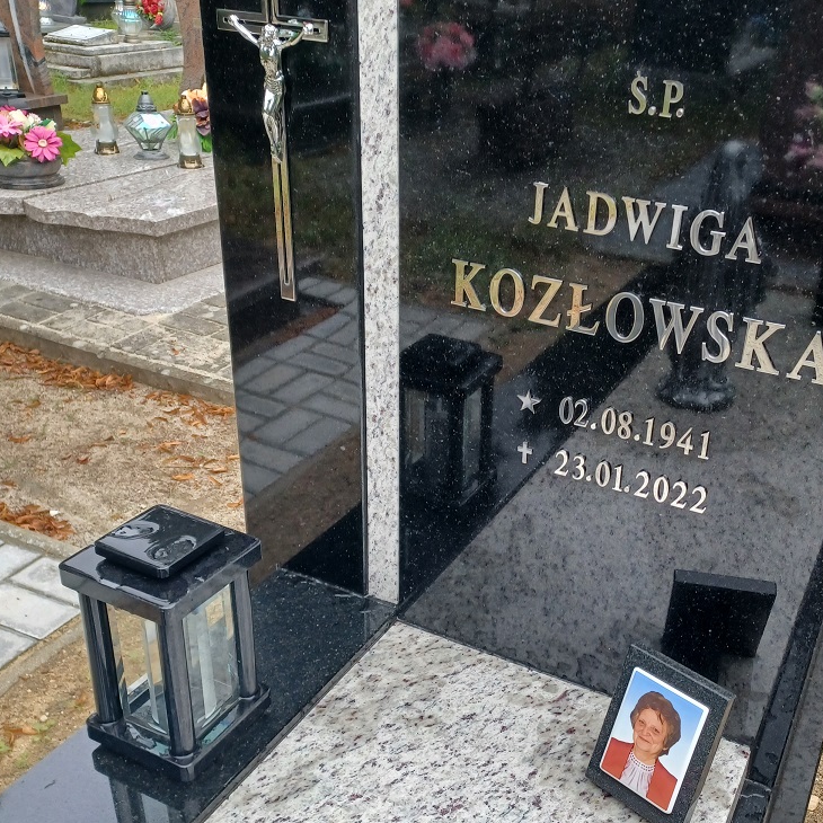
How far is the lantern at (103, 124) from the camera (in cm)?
371.5
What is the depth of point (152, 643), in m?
0.96
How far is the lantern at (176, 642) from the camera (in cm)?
102.6
